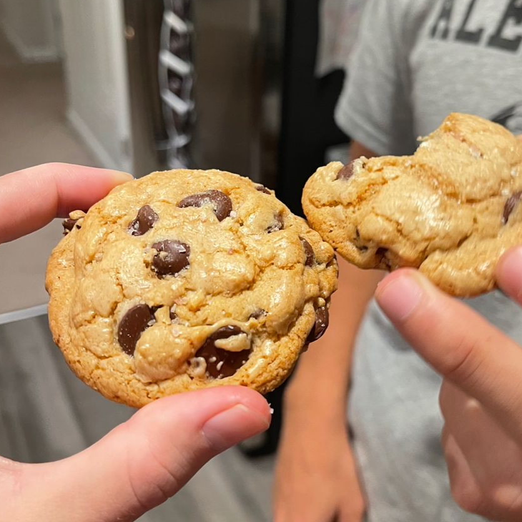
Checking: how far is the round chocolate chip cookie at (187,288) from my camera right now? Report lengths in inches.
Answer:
Somewhere near 7.7 in.
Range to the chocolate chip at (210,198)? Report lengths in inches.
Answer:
Approximately 8.2 in.
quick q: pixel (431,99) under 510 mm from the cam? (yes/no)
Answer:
yes
